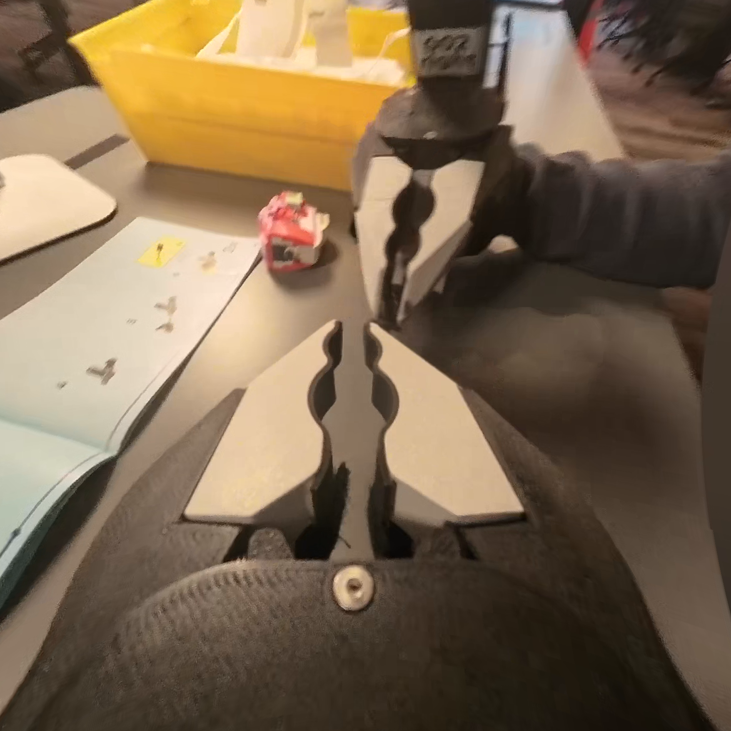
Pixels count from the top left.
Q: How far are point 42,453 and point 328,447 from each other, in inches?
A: Approximately 6.8 in.
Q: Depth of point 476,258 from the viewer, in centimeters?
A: Approximately 30.5 cm.
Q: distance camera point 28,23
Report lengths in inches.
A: Approximately 107.3 in.
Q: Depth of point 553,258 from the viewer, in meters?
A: Approximately 0.295 m.
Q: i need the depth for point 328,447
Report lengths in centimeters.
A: Approximately 7.8 cm.
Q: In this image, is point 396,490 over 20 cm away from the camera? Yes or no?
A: No.
